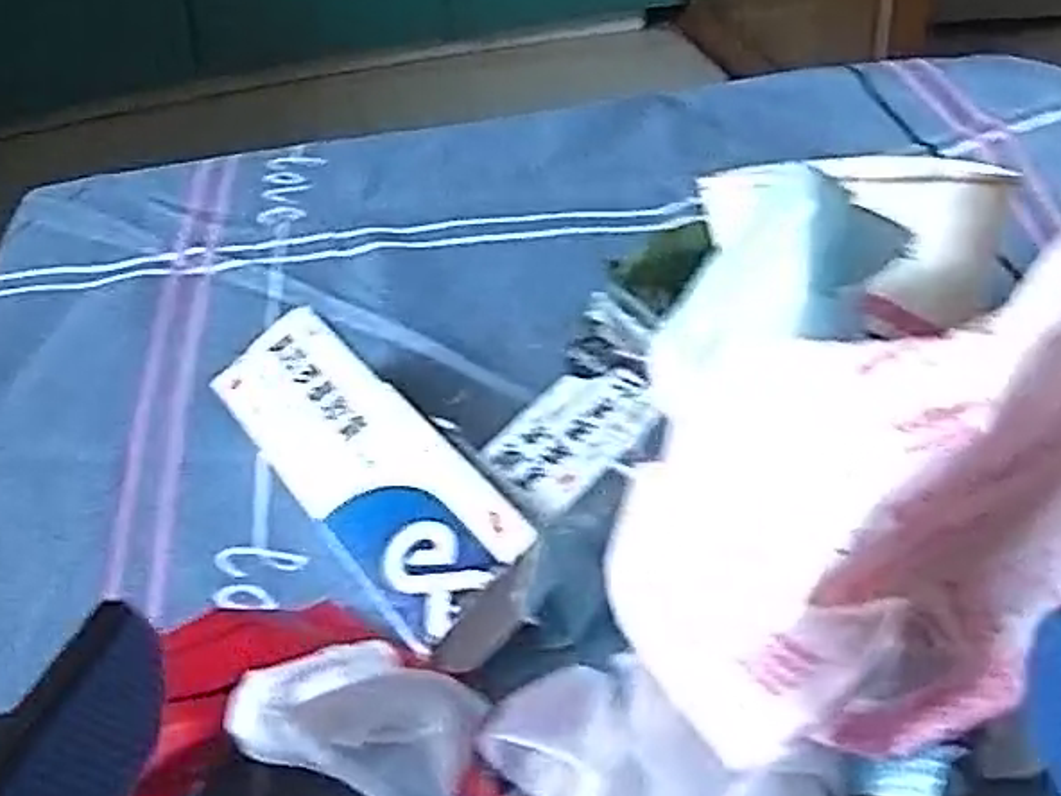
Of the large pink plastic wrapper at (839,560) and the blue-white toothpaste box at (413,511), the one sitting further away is the blue-white toothpaste box.
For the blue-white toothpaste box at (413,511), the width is 4.2cm.
